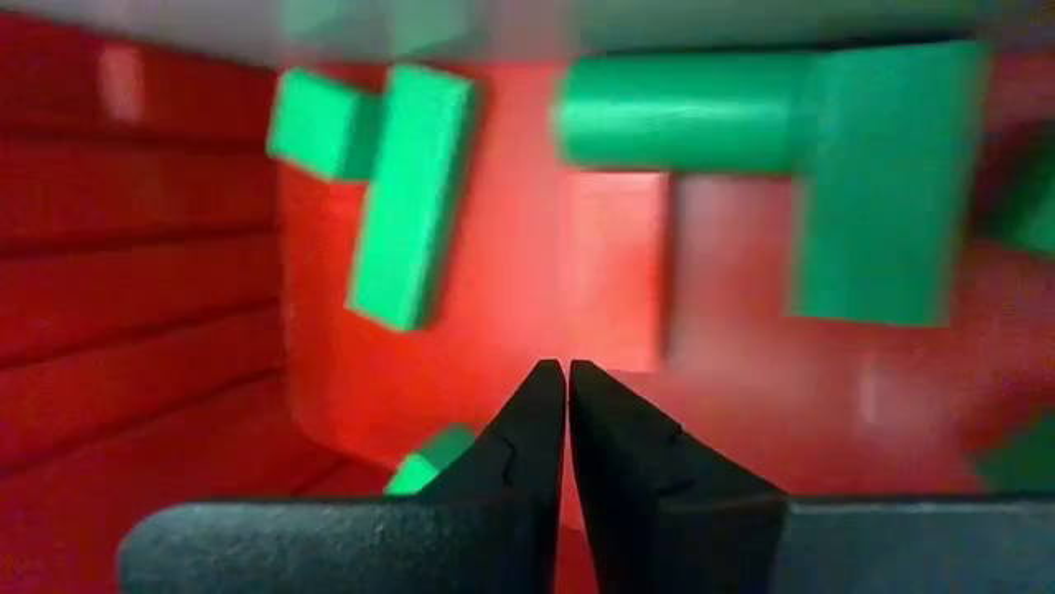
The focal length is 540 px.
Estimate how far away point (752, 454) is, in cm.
17.4
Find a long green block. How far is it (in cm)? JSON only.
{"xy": [895, 96], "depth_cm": 11.9}
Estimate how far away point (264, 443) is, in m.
0.241
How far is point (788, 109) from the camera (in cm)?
13.3
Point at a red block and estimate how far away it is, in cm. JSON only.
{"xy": [620, 200], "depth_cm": 17.1}
